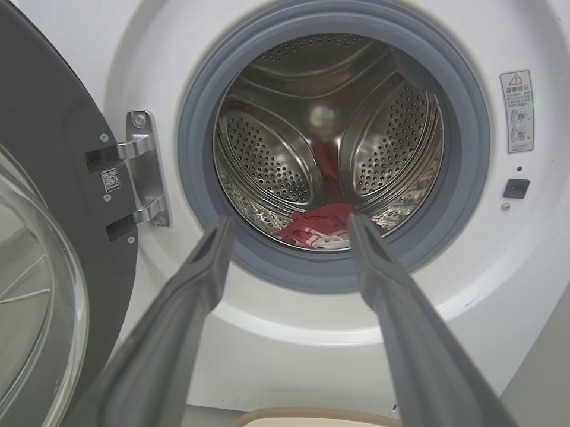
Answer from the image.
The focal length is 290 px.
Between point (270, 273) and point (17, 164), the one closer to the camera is point (17, 164).
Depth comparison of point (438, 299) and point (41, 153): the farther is point (438, 299).
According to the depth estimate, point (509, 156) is 29.4 centimetres from the camera.
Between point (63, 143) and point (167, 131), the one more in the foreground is point (63, 143).
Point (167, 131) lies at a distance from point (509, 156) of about 37.2 centimetres.
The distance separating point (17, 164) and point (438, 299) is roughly 46.9 centimetres.
